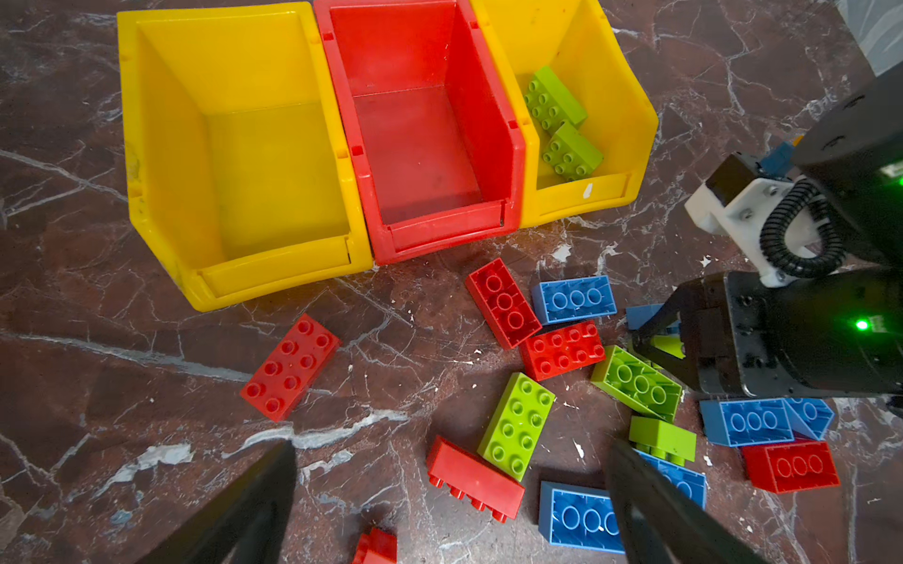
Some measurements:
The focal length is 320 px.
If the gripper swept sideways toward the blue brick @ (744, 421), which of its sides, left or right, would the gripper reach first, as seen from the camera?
left

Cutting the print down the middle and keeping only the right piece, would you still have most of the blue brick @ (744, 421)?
yes

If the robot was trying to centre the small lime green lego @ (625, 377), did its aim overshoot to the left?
yes

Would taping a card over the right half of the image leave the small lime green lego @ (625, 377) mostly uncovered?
no

